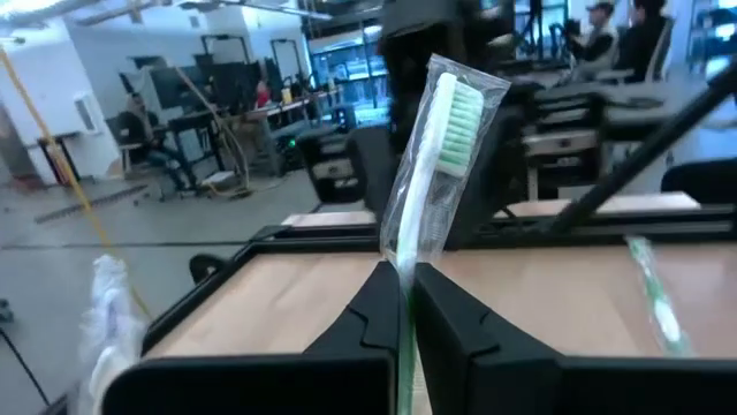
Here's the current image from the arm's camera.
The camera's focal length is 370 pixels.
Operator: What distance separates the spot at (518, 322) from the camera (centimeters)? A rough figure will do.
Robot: 40 cm.
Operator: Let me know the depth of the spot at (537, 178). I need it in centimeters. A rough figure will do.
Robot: 21 cm.
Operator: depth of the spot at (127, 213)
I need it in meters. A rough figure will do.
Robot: 4.36 m.
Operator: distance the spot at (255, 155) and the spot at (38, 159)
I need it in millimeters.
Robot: 3203 mm.
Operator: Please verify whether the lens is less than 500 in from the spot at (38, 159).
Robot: Yes.
